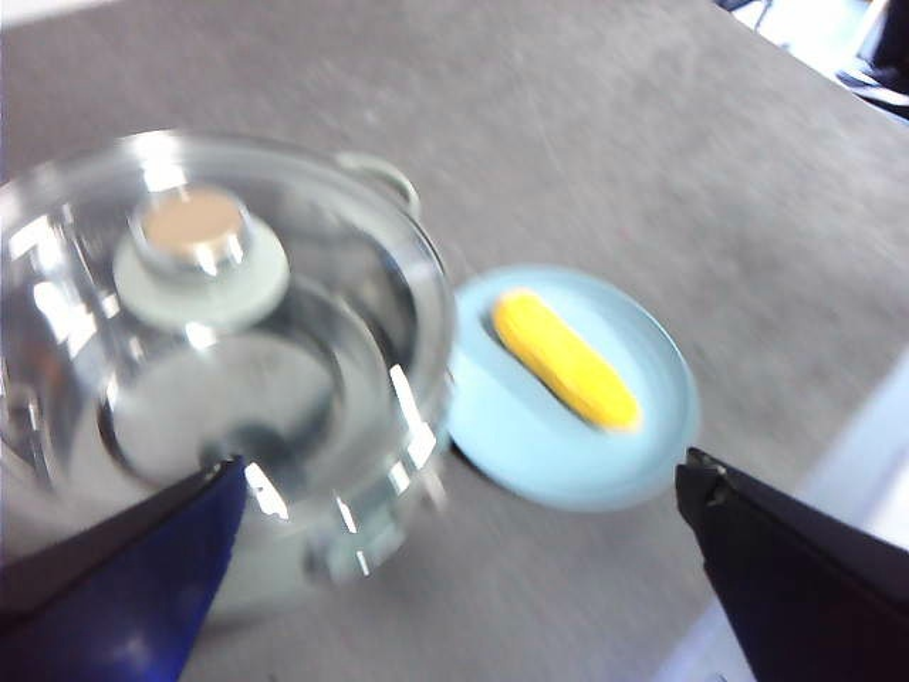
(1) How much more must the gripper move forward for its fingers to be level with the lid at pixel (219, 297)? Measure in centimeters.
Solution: about 15.8 cm
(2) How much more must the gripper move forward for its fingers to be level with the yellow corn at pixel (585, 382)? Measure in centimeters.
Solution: about 30.6 cm
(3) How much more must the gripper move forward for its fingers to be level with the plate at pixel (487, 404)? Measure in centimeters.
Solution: about 30.2 cm
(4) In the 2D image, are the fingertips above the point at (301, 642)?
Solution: yes
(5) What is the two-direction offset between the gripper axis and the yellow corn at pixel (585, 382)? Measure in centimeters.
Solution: right: 8.7 cm, down: 11.7 cm
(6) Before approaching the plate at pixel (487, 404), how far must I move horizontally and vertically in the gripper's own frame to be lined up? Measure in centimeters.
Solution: right: 1.7 cm, down: 13.2 cm
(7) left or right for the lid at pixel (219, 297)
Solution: left
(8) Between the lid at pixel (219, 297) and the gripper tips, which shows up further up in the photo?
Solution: the lid at pixel (219, 297)
